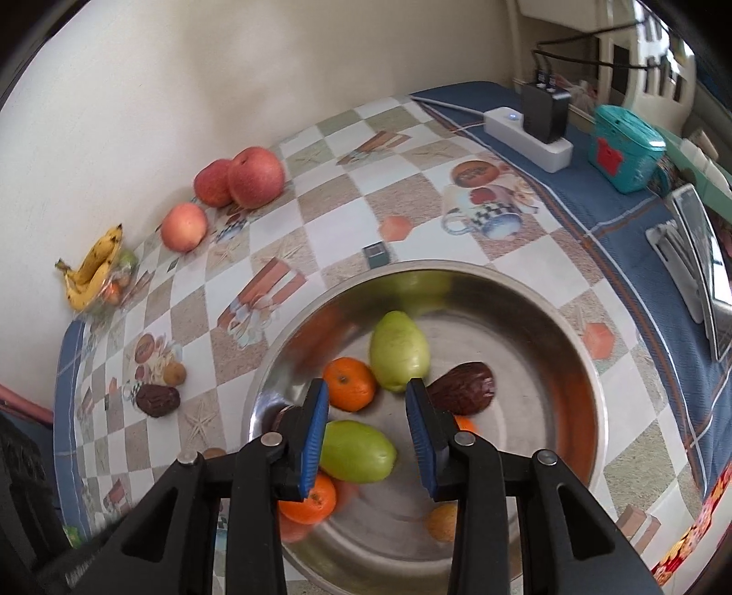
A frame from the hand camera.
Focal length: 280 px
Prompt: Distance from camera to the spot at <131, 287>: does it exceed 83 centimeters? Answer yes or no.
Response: no

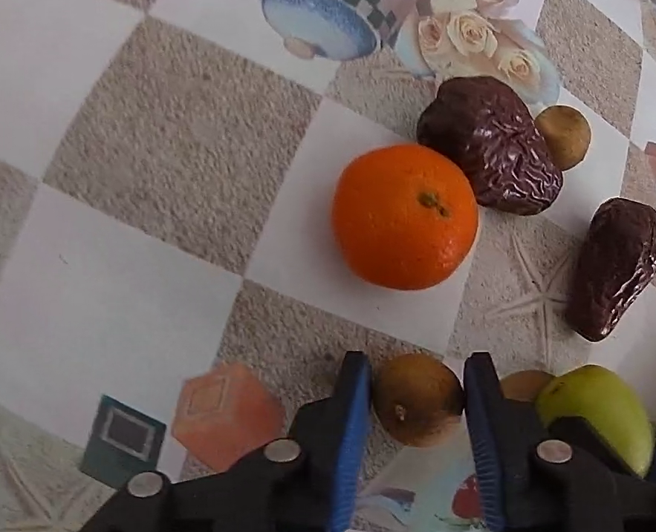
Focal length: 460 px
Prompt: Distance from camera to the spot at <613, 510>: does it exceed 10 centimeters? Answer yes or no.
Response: no

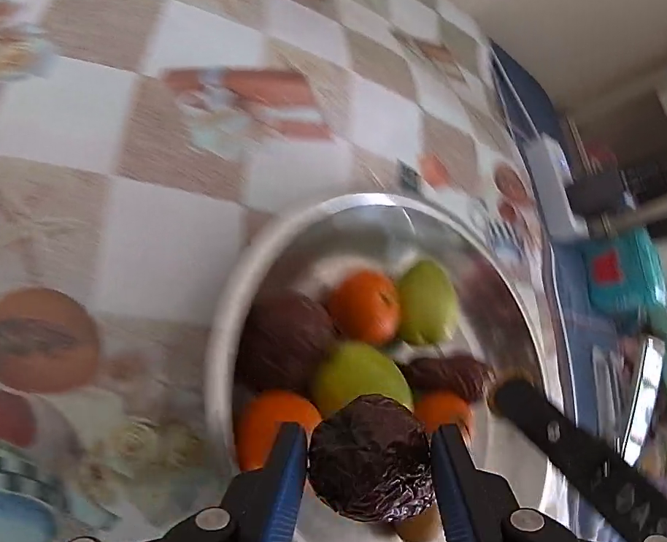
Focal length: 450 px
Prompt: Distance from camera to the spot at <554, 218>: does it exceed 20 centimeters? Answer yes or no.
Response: yes

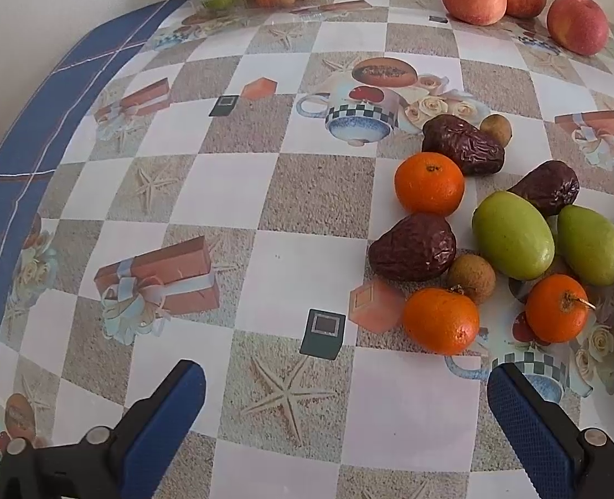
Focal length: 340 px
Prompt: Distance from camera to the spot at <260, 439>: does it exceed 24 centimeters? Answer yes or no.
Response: no

